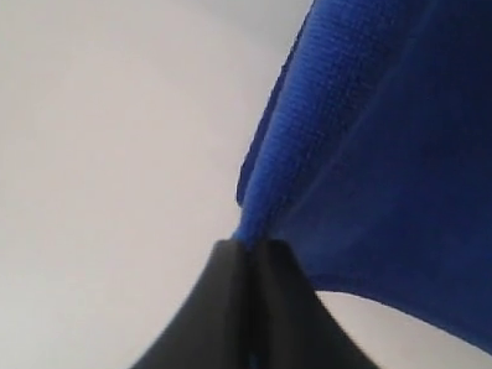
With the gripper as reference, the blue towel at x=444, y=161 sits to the right.
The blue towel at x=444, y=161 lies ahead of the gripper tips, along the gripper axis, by 4 in.
